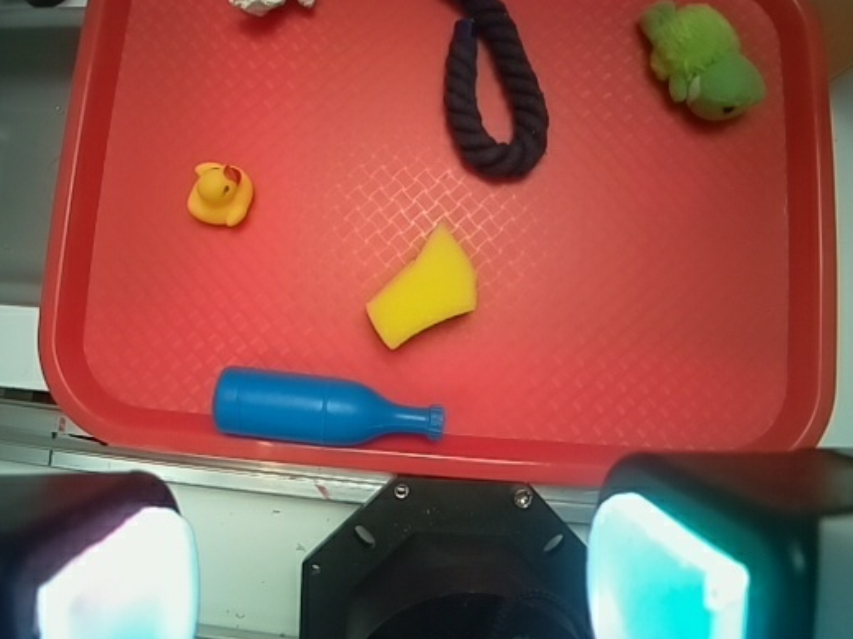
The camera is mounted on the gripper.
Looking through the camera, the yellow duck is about twenty-eight centimetres away.
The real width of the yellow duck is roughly three centimetres.
